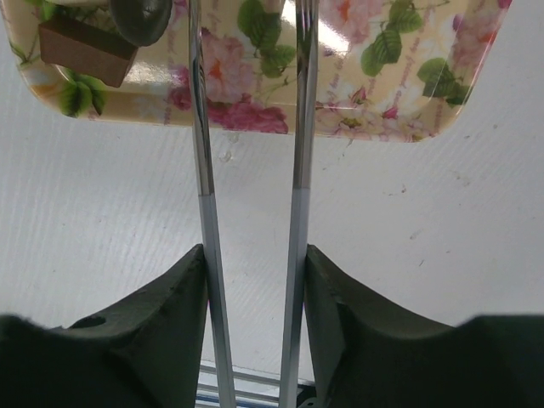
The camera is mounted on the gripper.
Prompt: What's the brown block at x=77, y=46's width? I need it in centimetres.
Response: 2.1

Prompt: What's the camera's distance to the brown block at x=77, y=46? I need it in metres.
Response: 0.149

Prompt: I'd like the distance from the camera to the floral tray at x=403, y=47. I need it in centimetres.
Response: 18.0

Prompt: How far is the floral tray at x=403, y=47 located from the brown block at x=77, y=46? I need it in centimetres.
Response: 14.9

